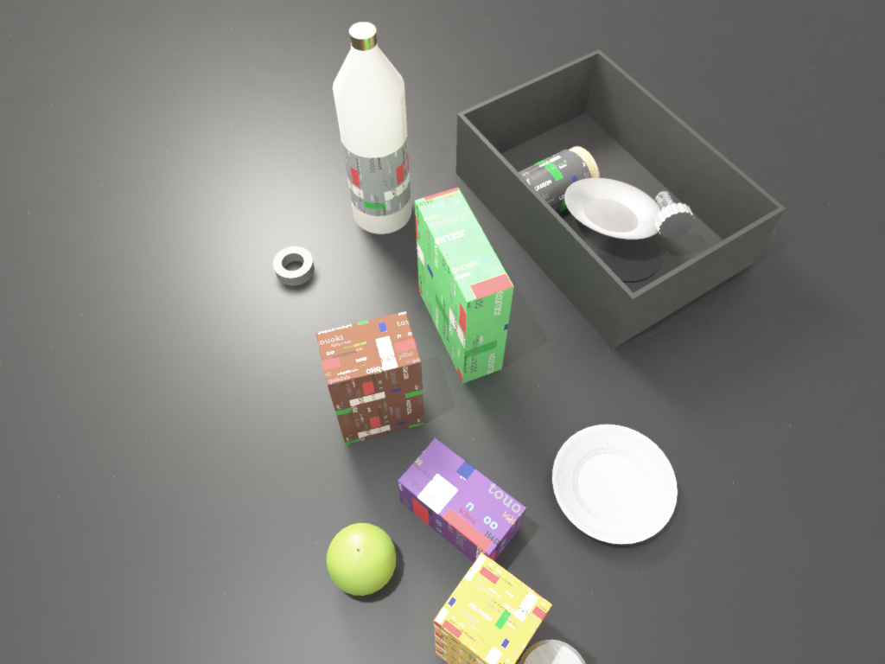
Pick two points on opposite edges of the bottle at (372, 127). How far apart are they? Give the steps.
Real span: about 8.4 cm
Endpoints: (340, 130), (406, 125)
Span in the image = sqrt((406 - 340)^2 + (130 - 125)^2) = 66 px
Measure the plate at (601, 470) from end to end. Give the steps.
Real span: about 14.5 cm
Endpoints: (569, 438), (660, 529)
Span in the image = sqrt((660 - 569)^2 + (529 - 438)^2) = 129 px
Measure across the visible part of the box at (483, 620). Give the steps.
Real span: about 7.1 cm
Endpoints: (450, 597), (523, 649)
Span in the image = sqrt((523 - 450)^2 + (649 - 597)^2) = 90 px
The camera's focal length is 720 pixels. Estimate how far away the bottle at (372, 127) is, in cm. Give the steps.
Depth = focal length * real span / span in the image = 720 * 8.4 / 66 = 91.6 cm
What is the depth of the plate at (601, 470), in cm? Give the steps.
Depth = focal length * real span / span in the image = 720 * 14.5 / 129 = 80.9 cm
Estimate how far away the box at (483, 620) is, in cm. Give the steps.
Depth = focal length * real span / span in the image = 720 * 7.1 / 90 = 56.8 cm
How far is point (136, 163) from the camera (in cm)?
113.7
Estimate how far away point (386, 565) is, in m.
0.759
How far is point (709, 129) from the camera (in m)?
1.175
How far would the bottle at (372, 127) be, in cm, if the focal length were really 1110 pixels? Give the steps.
Depth = focal length * real span / span in the image = 1110 * 8.4 / 66 = 141.3 cm
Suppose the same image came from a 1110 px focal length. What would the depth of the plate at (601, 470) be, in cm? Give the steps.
Depth = focal length * real span / span in the image = 1110 * 14.5 / 129 = 124.8 cm
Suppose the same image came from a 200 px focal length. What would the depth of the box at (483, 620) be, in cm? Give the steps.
Depth = focal length * real span / span in the image = 200 * 7.1 / 90 = 15.8 cm
